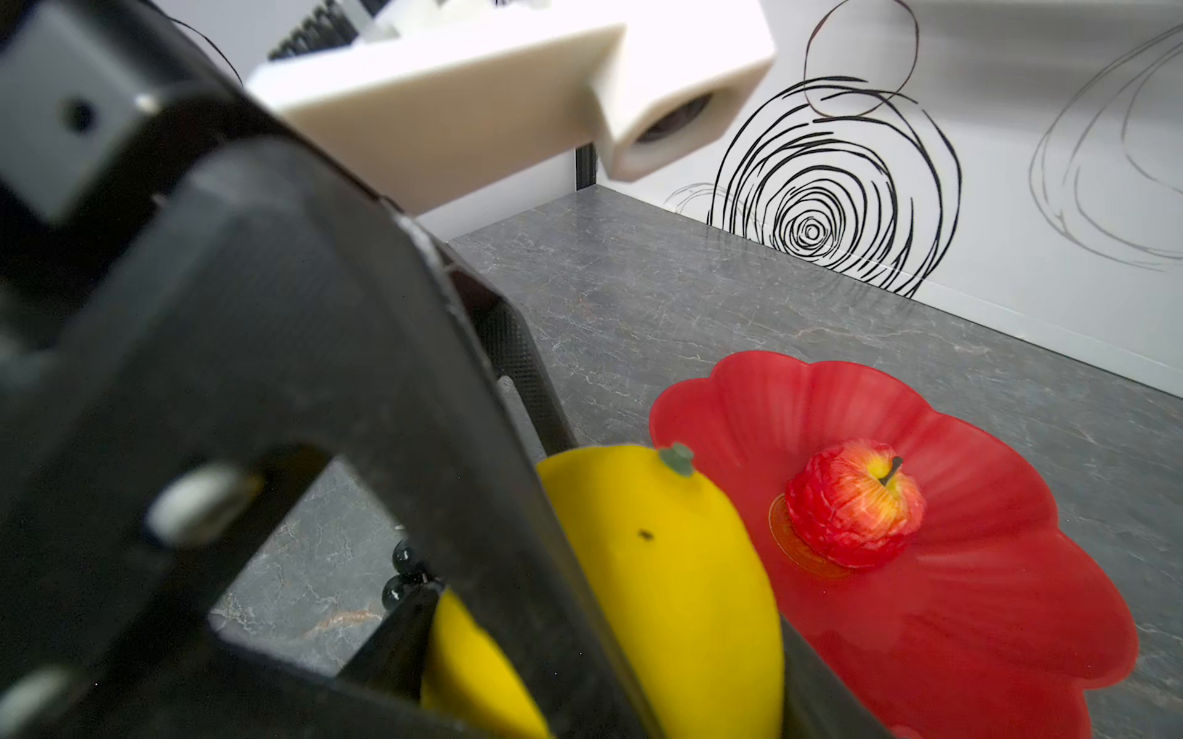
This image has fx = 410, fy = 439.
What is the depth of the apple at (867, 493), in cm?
23.7
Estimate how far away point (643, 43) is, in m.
0.069
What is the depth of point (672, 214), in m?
0.689
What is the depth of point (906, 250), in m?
0.521
